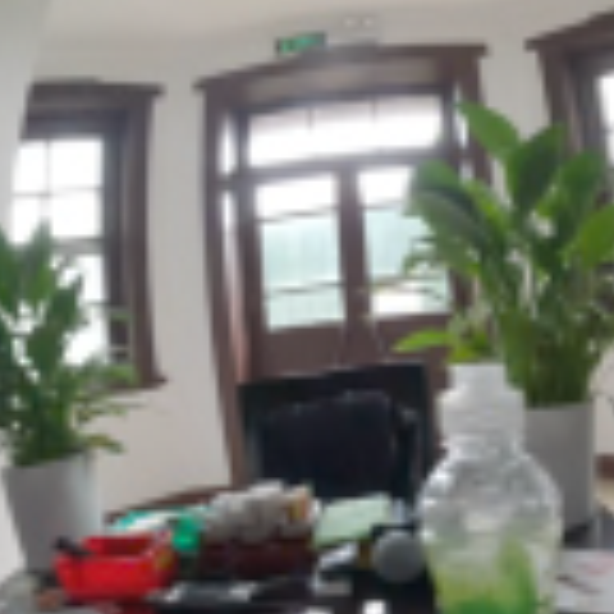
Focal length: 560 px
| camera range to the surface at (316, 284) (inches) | 146.4 |
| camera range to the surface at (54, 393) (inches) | 27.6 |
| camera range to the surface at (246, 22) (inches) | 136.0 |
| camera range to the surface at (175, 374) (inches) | 139.5 |
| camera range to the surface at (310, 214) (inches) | 147.0 |
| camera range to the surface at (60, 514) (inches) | 26.7 |
